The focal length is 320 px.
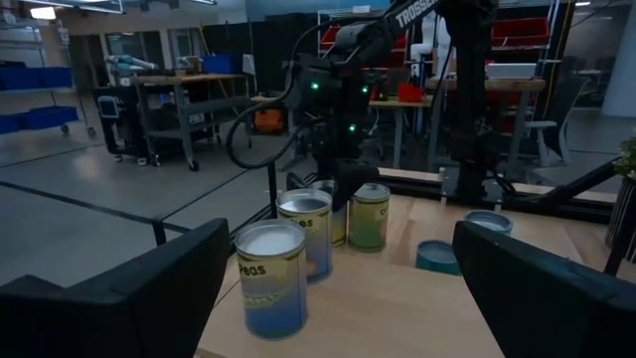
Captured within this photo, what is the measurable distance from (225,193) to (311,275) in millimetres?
2774

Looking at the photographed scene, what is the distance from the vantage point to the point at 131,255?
2.085 m

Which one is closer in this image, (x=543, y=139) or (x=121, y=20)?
(x=543, y=139)

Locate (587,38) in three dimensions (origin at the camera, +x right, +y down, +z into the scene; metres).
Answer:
(3.216, -1.731, 3.828)

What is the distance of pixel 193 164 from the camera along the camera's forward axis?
3.612m

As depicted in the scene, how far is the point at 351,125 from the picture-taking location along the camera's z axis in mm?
480

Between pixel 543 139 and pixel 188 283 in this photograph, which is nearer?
pixel 188 283

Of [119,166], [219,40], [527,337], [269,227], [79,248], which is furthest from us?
[219,40]

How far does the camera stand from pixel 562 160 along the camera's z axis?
2.451 m

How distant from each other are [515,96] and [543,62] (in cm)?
68.8

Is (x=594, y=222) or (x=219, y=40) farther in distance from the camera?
(x=219, y=40)

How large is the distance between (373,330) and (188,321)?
28.6 cm

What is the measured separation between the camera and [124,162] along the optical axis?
3.937 meters

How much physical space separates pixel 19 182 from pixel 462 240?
14.965 ft

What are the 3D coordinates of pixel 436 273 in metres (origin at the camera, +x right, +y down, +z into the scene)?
(0.149, 0.117, 0.409)

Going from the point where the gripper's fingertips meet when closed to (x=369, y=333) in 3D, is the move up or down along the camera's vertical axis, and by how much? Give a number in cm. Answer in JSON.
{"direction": "down", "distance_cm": 13.3}

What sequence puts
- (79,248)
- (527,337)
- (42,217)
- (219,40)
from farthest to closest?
(219,40)
(42,217)
(79,248)
(527,337)

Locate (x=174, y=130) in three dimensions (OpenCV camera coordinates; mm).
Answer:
(-1684, -595, 3700)

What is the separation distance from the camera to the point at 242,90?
13.684 ft

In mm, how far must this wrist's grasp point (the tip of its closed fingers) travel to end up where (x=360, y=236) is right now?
434

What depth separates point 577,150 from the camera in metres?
3.180

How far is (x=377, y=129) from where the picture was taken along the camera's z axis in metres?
3.546

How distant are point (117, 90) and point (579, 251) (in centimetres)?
433.5

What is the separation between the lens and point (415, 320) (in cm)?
33.7

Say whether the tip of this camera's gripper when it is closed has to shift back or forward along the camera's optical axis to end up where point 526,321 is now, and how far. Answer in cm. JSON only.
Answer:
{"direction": "back", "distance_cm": 3.3}

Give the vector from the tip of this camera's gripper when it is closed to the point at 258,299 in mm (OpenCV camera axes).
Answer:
(-68, 92, 194)

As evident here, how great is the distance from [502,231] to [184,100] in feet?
12.276
